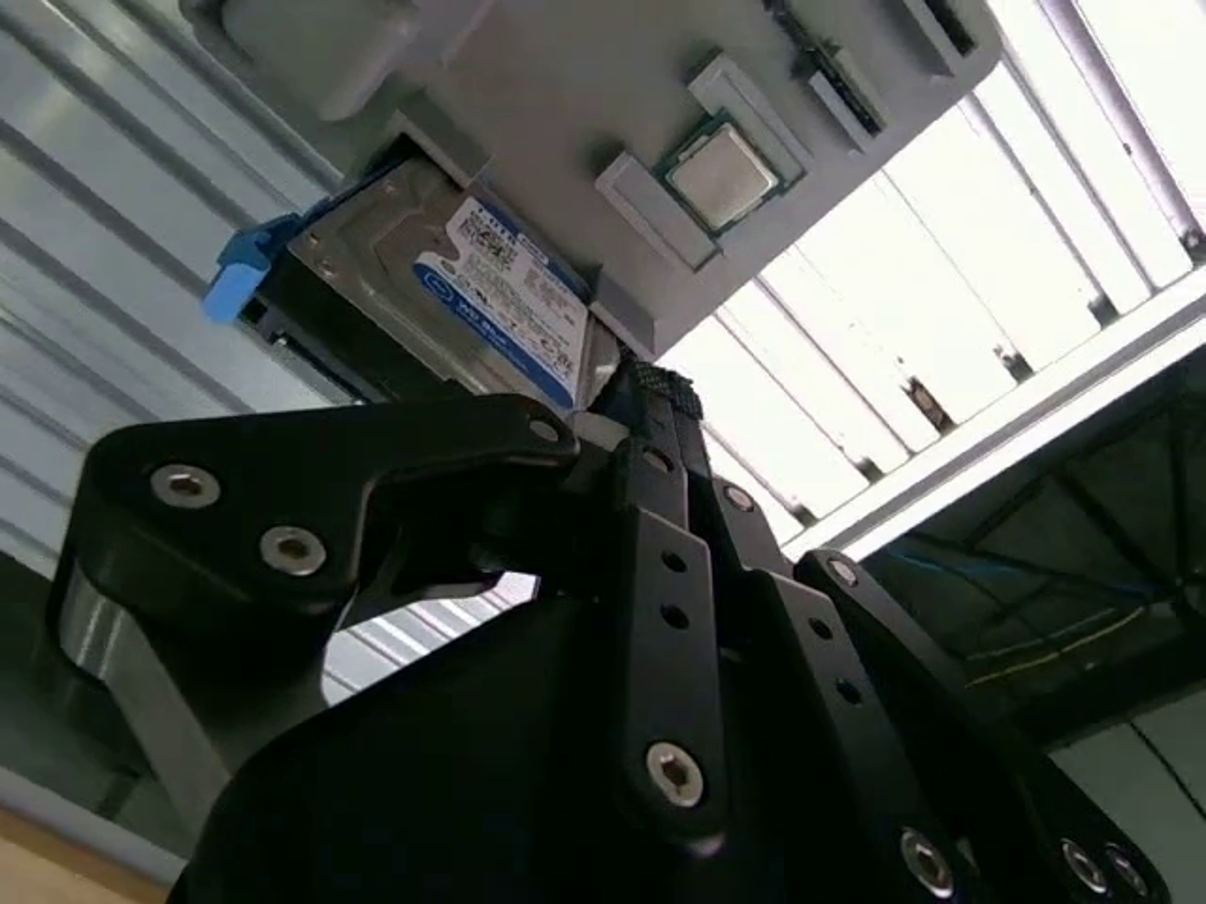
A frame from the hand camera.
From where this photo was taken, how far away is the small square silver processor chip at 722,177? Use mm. 279 mm.
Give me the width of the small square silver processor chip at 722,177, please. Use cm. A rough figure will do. Looks like 3 cm.
